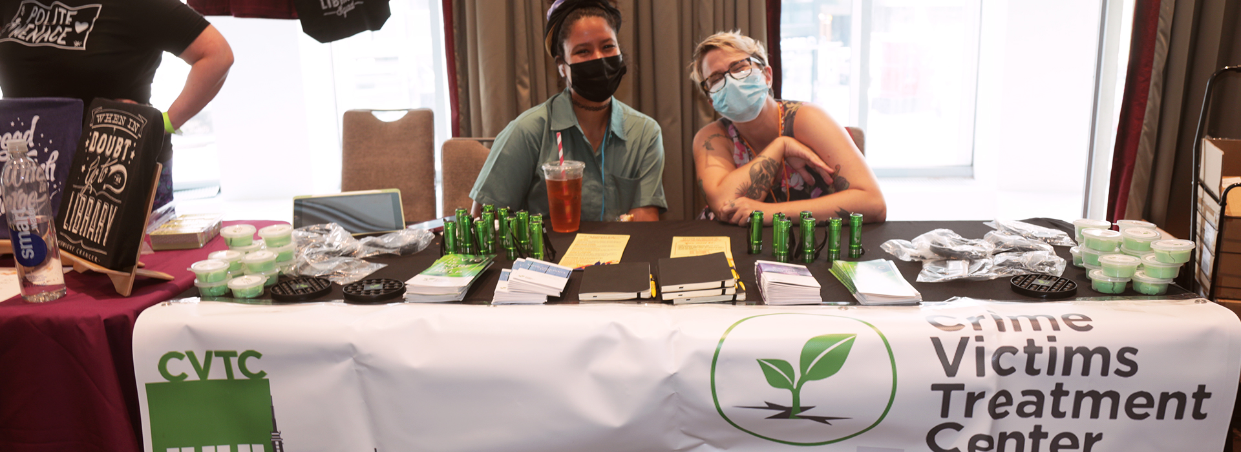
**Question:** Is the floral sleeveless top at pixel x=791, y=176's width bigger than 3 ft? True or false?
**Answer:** False.

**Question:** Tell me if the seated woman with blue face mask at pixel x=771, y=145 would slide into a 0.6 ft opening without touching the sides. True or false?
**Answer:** False.

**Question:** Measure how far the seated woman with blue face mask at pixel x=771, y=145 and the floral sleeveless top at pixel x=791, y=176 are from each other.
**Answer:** Around 0.6 ft, point to point.

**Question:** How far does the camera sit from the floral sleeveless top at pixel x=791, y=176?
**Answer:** Looks like 7.3 ft.

